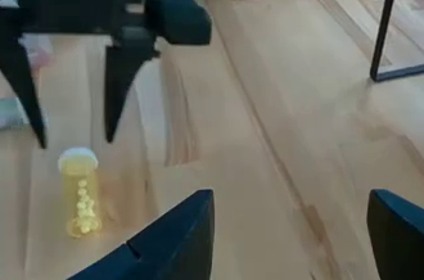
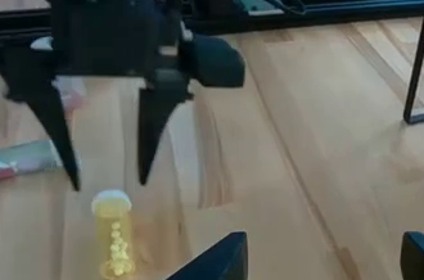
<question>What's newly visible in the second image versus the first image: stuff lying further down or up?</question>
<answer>up</answer>
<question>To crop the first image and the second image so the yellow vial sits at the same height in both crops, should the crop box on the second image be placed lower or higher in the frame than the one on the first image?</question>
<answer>lower</answer>
